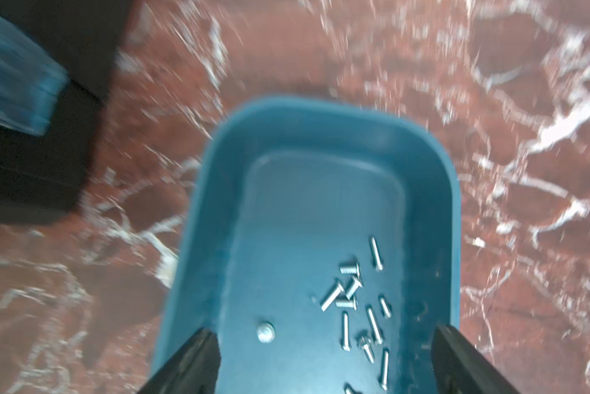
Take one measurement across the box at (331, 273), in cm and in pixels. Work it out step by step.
Actual span ≈ 16.4 cm
Opposite edges: (179, 257), (459, 288)
Apparent span = √((459 - 179)² + (288 - 257)²) = 282 px
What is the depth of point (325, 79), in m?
0.269
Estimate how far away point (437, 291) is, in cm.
18.5
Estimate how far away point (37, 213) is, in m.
0.197
